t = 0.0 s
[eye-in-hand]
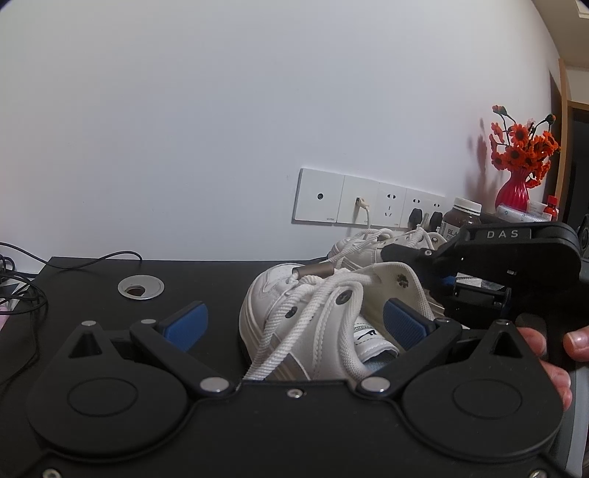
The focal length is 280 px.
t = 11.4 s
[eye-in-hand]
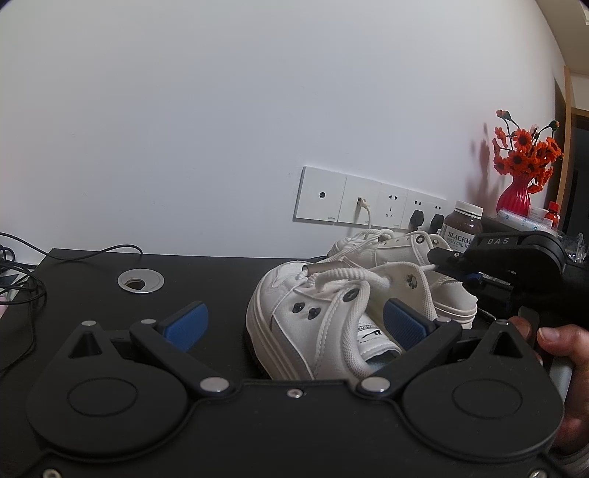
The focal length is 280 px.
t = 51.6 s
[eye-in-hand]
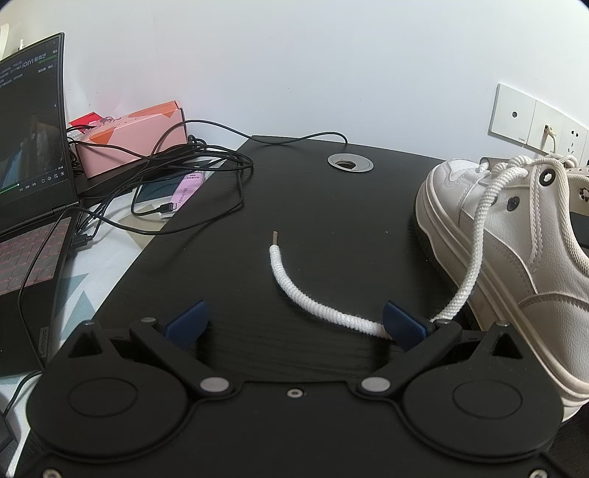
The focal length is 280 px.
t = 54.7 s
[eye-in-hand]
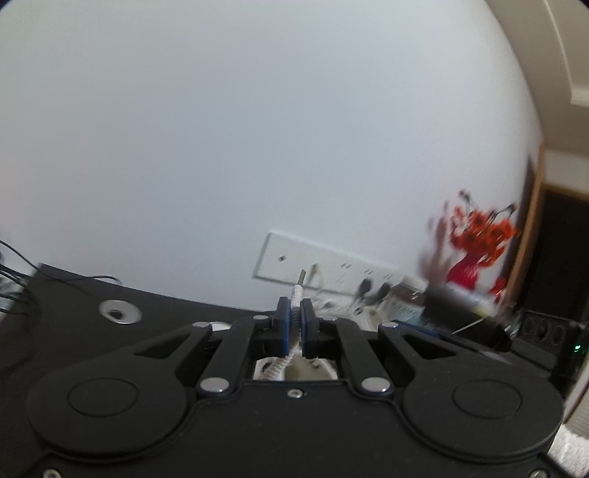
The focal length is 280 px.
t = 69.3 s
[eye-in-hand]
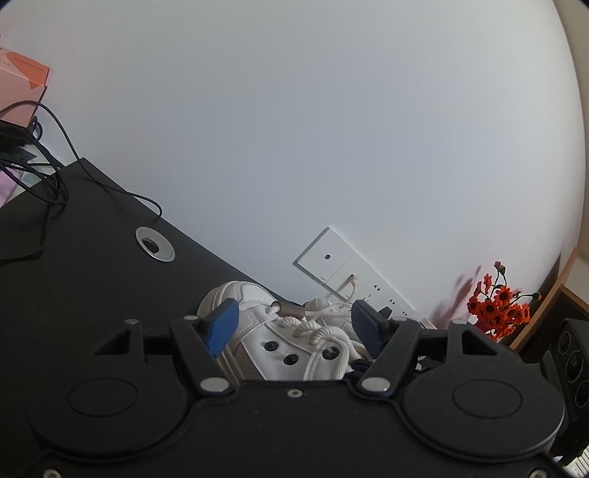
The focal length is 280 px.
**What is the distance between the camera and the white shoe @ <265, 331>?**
200 millimetres.

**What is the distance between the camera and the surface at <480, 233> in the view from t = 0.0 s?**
140 millimetres.

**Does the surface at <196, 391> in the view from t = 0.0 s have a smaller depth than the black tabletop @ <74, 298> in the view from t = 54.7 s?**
Yes.

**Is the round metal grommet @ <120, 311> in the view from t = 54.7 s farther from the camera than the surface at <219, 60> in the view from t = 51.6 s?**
No.

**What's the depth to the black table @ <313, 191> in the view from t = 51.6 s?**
275 millimetres.

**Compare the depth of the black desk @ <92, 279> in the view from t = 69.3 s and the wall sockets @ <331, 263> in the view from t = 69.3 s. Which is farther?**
The wall sockets.

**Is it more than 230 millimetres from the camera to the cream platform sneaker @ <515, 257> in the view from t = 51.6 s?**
No.

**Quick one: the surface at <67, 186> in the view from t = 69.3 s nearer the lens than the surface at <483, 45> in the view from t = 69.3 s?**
Yes.

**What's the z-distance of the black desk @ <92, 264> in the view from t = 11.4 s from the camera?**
299 millimetres.

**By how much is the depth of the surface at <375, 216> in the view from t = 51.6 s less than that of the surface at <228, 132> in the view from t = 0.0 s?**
151 millimetres.

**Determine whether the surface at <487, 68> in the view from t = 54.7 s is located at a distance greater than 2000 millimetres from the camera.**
No.

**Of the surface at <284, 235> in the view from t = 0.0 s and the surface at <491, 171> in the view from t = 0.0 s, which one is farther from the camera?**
The surface at <491, 171> in the view from t = 0.0 s.

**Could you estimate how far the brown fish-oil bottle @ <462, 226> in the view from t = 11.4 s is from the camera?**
520 millimetres.

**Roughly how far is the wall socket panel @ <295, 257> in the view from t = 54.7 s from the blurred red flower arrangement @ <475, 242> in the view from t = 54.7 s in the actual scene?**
565 millimetres.

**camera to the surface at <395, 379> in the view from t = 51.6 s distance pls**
60 millimetres.

